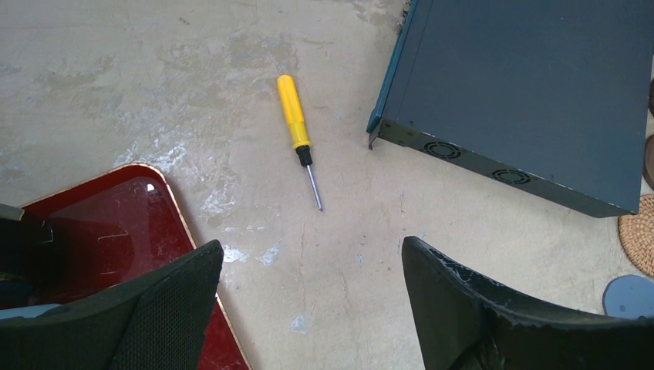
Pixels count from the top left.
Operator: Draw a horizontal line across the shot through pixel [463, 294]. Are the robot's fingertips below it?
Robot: No.
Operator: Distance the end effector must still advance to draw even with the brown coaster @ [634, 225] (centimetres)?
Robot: 14.3 cm.
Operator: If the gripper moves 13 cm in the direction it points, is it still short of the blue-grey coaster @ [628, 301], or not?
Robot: No.
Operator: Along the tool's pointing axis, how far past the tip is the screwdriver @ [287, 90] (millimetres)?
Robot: 221 mm.
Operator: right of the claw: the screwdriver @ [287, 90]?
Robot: No.
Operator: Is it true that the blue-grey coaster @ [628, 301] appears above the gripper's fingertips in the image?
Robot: No.
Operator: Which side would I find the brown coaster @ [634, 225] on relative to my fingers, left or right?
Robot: Right.
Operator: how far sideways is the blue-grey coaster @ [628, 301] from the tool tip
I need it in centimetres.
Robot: Right by 33.4 cm.
